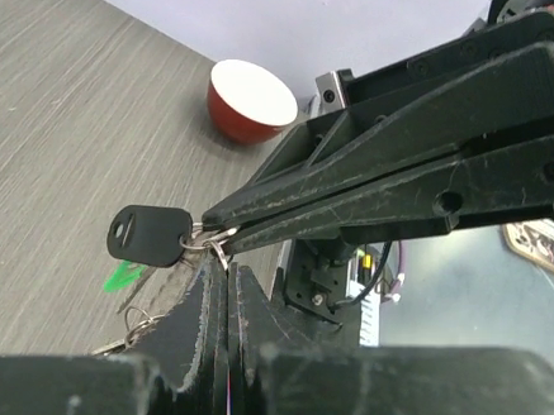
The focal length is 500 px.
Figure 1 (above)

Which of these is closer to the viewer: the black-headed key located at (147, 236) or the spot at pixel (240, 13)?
Of the black-headed key located at (147, 236) and the spot at pixel (240, 13), the shallower in depth is the black-headed key located at (147, 236).
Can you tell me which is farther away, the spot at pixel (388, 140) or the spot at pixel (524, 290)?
Of the spot at pixel (388, 140) and the spot at pixel (524, 290), the more remote from the camera is the spot at pixel (524, 290).
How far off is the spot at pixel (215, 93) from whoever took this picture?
Along the camera's viewing axis, the spot at pixel (215, 93) is 57.8 cm out.
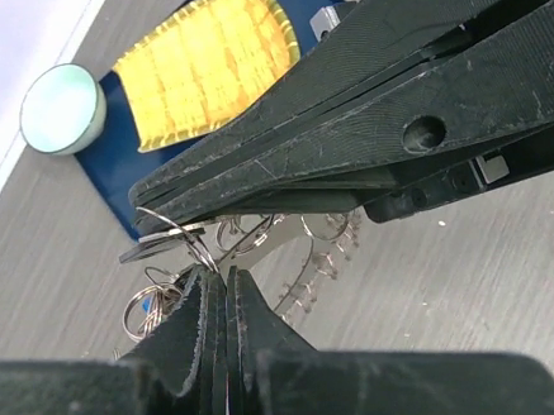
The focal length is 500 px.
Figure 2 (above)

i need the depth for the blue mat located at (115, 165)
The camera sees the blue mat located at (115, 165) at a depth of 59.5 cm.
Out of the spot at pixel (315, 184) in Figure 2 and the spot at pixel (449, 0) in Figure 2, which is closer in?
Out of the spot at pixel (315, 184) in Figure 2 and the spot at pixel (449, 0) in Figure 2, closest to the camera is the spot at pixel (449, 0) in Figure 2.
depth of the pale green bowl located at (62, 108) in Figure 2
In camera coordinates, the pale green bowl located at (62, 108) in Figure 2 has a depth of 59.5 cm.
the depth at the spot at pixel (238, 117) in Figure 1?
From the lens, the spot at pixel (238, 117) in Figure 1 is about 57.4 cm away.
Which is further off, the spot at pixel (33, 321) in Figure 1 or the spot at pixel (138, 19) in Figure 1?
Given the spot at pixel (33, 321) in Figure 1 and the spot at pixel (138, 19) in Figure 1, the farther one from the lens is the spot at pixel (138, 19) in Figure 1.
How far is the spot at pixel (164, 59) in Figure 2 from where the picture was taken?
The picture puts the spot at pixel (164, 59) in Figure 2 at a depth of 58.8 cm.
